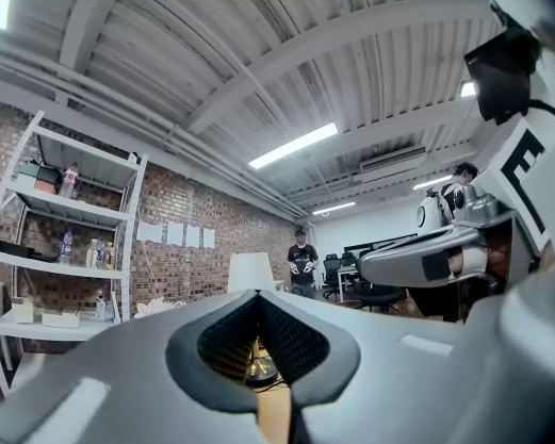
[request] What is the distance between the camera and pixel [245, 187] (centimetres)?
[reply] 303
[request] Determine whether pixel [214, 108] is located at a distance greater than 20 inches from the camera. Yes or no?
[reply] yes
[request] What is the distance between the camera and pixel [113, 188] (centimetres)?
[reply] 112
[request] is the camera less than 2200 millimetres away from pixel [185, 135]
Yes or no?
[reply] yes
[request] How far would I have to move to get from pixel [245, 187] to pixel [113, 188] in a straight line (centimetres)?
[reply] 220
